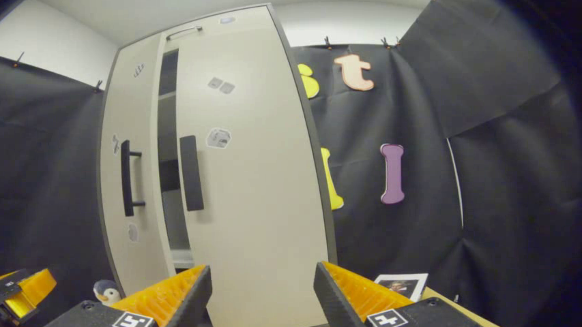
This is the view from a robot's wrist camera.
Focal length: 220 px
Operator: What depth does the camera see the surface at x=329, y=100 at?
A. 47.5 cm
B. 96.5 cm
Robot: B.
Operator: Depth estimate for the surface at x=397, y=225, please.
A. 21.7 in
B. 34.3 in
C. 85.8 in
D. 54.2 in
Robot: B.
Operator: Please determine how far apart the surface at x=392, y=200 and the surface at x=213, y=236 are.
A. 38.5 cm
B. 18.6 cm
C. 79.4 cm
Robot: C.
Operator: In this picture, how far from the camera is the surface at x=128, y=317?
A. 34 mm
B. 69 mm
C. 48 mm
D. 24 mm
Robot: C.
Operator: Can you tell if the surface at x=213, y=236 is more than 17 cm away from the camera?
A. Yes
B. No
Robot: A.
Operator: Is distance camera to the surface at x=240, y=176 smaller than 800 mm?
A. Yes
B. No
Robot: A.
